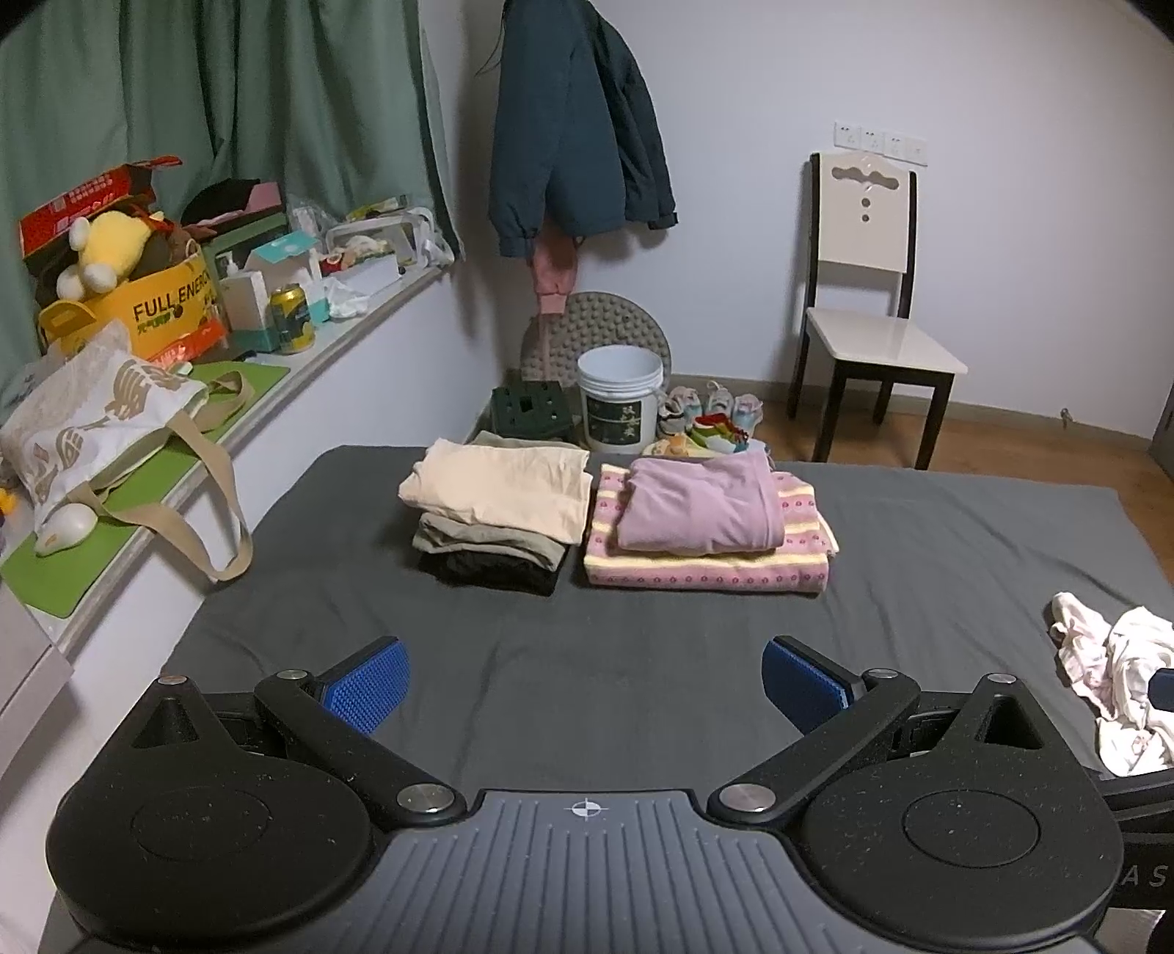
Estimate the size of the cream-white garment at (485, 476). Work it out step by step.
True size ~ 19.8 cm
Edges: (417, 463), (589, 498)
Size in pixels = sqrt((589 - 417)**2 + (498 - 463)**2) = 176 px
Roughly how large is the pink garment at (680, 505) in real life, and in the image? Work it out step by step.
True size ~ 16.4 cm
Edges: (625, 508), (778, 500)
Size in pixels = sqrt((778 - 625)**2 + (508 - 500)**2) = 153 px
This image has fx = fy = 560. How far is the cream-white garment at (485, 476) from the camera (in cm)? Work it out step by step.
Distance from the camera = focal length * true size / size in pixels = 560 * 19.8 / 176 = 63.0 cm
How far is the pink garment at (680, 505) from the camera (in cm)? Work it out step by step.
Distance from the camera = focal length * true size / size in pixels = 560 * 16.4 / 153 = 60.0 cm
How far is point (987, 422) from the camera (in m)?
1.76
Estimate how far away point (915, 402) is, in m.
1.77
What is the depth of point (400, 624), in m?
0.57
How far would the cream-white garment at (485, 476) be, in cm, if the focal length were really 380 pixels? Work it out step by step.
Distance from the camera = focal length * true size / size in pixels = 380 * 19.8 / 176 = 42.8 cm
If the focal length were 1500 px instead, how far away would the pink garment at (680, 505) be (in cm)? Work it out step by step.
Distance from the camera = focal length * true size / size in pixels = 1500 * 16.4 / 153 = 160.8 cm
